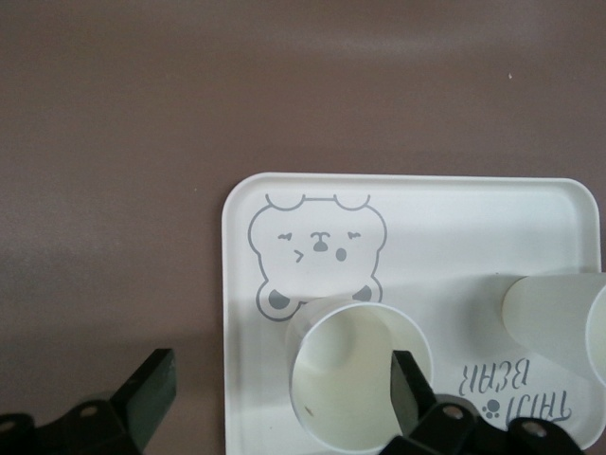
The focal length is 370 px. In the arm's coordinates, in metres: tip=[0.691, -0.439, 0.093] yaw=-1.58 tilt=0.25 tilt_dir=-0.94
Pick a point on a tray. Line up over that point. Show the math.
Tray: pixel (455, 228)
Going straight down, the gripper lands at: (264, 329)
Offset right in the image ≈ 0.152 m
Offset up in the image ≈ 0.068 m
Image right, in the arm's axes = (cos(yaw), sin(yaw)) = (cos(-1.58), sin(-1.58)) = (-0.009, -1.000)
Image up, in the arm's axes = (-sin(yaw), cos(yaw)) = (1.000, -0.009)
Move = offset right × image right + offset up × image up = 0.152 × (-0.009, -1.000) + 0.068 × (1.000, -0.009) = (0.067, -0.153) m
New position = tip + move = (0.691, -0.439) + (0.067, -0.153) = (0.758, -0.592) m
Distance to move = √(0.067² + (-0.153)²) = 0.167 m
Already lined up (within 0.02 m)? 0.167 ≥ 0.02, so no
